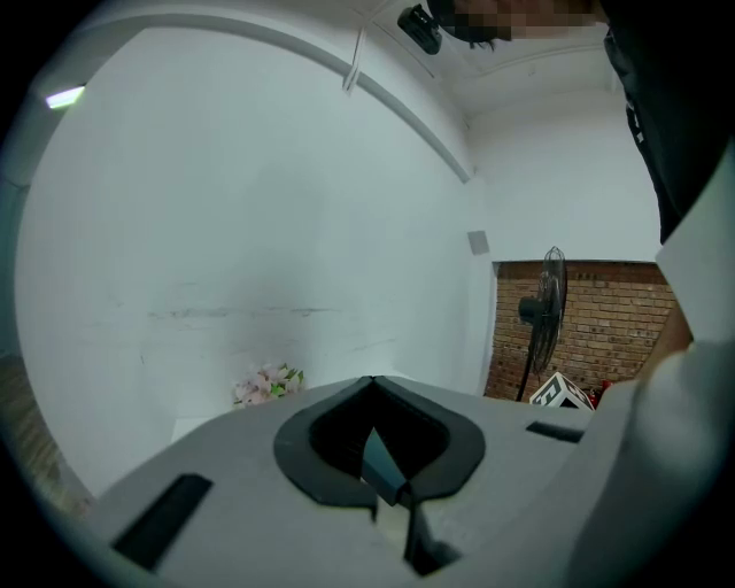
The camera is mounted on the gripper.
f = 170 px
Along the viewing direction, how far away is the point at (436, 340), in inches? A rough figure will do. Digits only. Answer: 40
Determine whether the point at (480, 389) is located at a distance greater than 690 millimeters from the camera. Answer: yes
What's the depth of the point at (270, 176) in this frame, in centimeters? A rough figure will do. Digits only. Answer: 40
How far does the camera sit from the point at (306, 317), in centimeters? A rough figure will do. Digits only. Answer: 50
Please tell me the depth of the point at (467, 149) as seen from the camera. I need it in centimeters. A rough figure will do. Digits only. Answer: 127
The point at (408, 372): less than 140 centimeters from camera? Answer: yes
